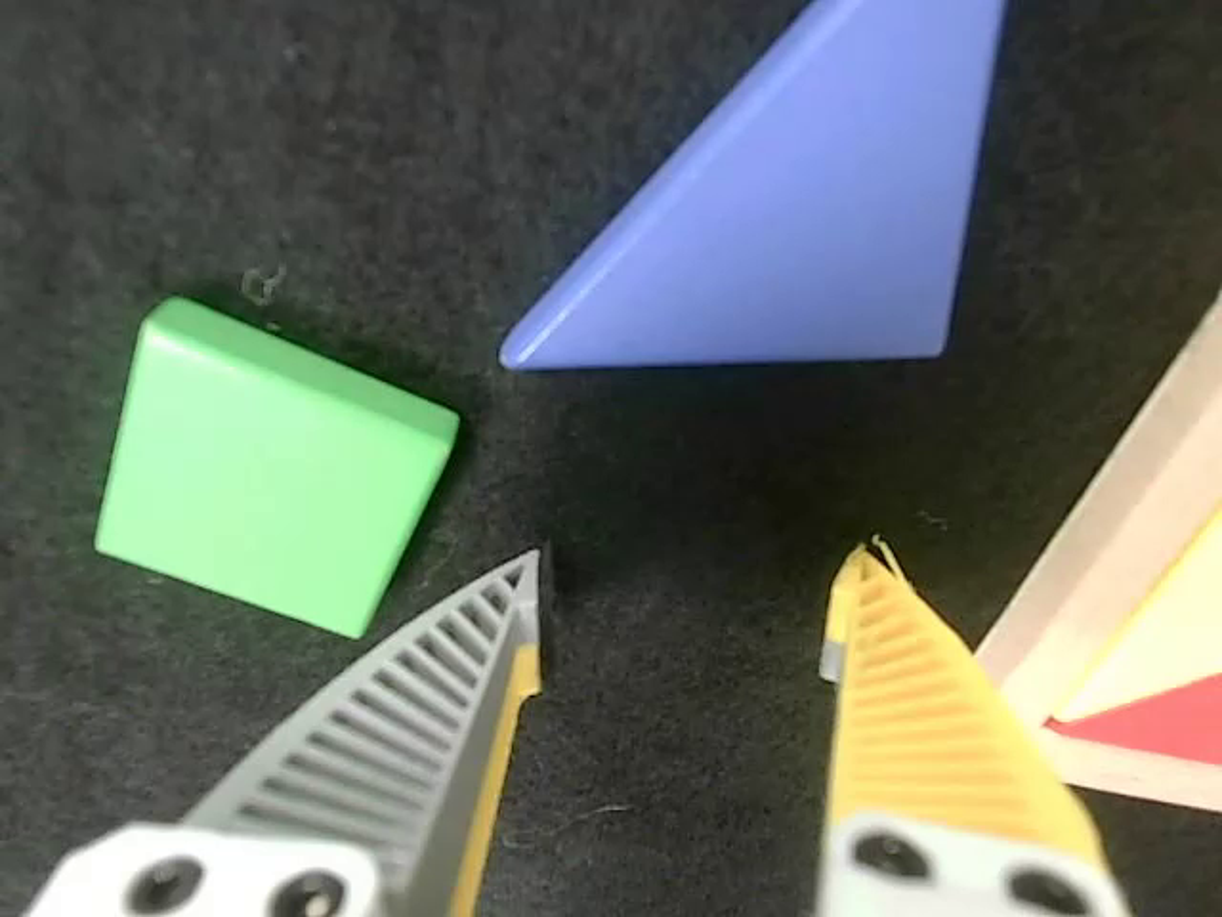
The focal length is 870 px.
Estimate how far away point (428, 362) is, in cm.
10.3
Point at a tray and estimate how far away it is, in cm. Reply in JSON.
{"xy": [1127, 554], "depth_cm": 11.2}
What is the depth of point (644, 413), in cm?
10.7
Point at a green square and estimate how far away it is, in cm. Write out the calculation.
Position in the image: (270, 465)
Opposite edges: (120, 416), (413, 533)
Size in pixels = sqrt((413 - 120)**2 + (533 - 416)**2) = 315 px
Actual size ~ 3.5 cm
Depth = focal length * actual size / size in pixels = 870 * 3.5 / 315 = 9.7 cm
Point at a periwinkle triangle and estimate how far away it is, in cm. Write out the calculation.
Position in the image: (802, 213)
Opposite edges: (749, 71), (757, 361)
Size in pixels = sqrt((757 - 749)**2 + (361 - 71)**2) = 290 px
Actual size ~ 2.9 cm
Depth = focal length * actual size / size in pixels = 870 * 2.9 / 290 = 8.7 cm
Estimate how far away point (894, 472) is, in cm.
11.1
